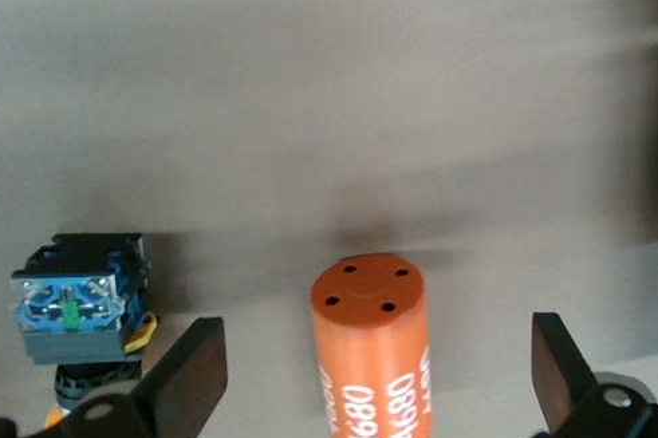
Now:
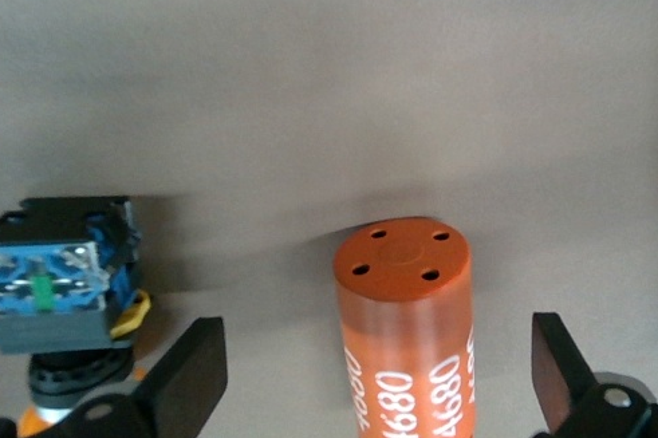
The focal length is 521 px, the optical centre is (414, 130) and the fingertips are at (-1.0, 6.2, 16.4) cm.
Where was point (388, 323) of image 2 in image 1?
[354, 346]
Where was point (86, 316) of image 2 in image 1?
[105, 335]
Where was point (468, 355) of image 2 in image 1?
[422, 373]
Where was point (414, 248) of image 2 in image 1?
[377, 283]
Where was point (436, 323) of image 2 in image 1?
[393, 347]
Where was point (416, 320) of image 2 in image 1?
[376, 344]
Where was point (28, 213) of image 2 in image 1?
[60, 248]
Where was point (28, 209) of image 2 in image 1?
[60, 244]
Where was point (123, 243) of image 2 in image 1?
[137, 273]
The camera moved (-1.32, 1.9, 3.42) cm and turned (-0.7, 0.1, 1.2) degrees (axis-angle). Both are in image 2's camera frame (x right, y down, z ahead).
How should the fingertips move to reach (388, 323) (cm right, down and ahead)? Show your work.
Same point in image 1: (354, 346)
Lens distortion: small
Corrected for the turn = (354, 346) rotated by (0.7, -0.1, -1.2) degrees = (358, 340)
Disparity in x = 358 - 388 = -30 px
Pixels from centre = 358 - 414 = -56 px
Depth = (focal length * move right - pixels from centre * move ahead) / disparity = (521 * (-1.32) - (-56) * 3.42) / (-30) = (-687.72 - (-191.52)) / (-30) = -496.2 / (-30) = 16.5 cm
Right of the camera = (x - centre x) * depth / focal length = (388 - 414) * 16.5 / 521 = -0.8 cm
Down from the camera = (y - centre y) * depth / focal length = (323 - 130) * 16.5 / 521 = 6.1 cm
Offset = (right, down, depth) - fingertips = (-0.8, 6.1, 16.5) - (-1.0, 6.2, 16.4) = (0.2, -0.1, 0.1) cm
Between the fingers? yes
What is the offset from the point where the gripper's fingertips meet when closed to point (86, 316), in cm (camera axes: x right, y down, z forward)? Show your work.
Same point in image 1: (105, 335)
Lens distortion: small
Corrected for the turn = (105, 335) rotated by (0.7, -0.1, -1.2) degrees = (110, 334)
Disparity in x = 110 - 86 = 24 px
Pixels from centre = 110 - 414 = -304 px
Depth = (focal length * move right - pixels from centre * move ahead) / disparity = (521 * (-1.32) - (-304) * 3.42) / 24 = (-687.72 - (-1039.68)) / 24 = 351.96 / 24 = 14.7 cm
Right of the camera ≈ -9.4 cm
Down from the camera ≈ 5.3 cm
Offset = (right, down, depth) - fingertips = (-9.4, 5.3, 14.7) - (-1.0, 6.2, 16.4) = (-8.4, -0.9, -1.7) cm
Between the fingers? no
